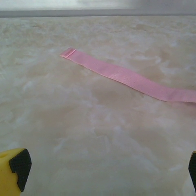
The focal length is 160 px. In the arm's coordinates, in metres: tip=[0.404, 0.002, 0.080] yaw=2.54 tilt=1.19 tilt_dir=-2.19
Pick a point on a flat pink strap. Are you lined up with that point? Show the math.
Flat pink strap: at (143, 83)
Where the gripper would land if lowered vertically: (106, 187)
Offset right in the image ≈ 0.050 m
Offset up in the image ≈ 0.131 m
Image right, in the arm's axes = (cos(yaw), sin(yaw)) = (cos(2.54), sin(2.54)) = (-0.824, 0.566)
Image up, in the arm's axes = (-sin(yaw), cos(yaw)) = (-0.566, -0.824)
Move = offset right × image right + offset up × image up = 0.050 × (-0.824, 0.566) + 0.131 × (-0.566, -0.824) = (-0.115, -0.080) m
Goal = tip + move = (0.404, 0.002) + (-0.115, -0.080) = (0.289, -0.078) m
Length of the move = √((-0.115)² + (-0.080)²) = 0.140 m
Lined up (within 0.02 m)? 0.140 ≥ 0.02, so no
